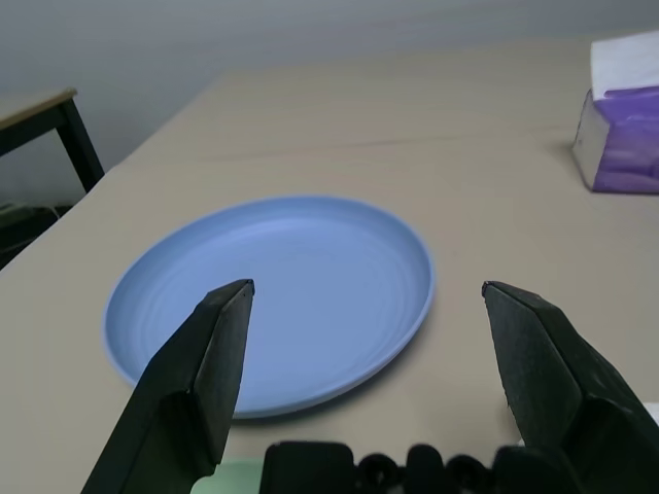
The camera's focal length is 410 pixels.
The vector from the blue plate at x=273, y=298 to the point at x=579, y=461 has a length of twenty centimetres.
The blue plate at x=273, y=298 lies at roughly twenty-six centimetres from the camera.
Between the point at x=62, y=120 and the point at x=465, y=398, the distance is one hundred forty centimetres.
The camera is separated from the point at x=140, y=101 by one hundred eighty-one centimetres.
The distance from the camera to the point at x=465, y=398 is nineteen centimetres.
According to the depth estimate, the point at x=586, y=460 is seven centimetres from the camera.
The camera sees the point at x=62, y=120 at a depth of one hundred twenty centimetres.
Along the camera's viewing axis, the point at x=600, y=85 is thirty-three centimetres out.
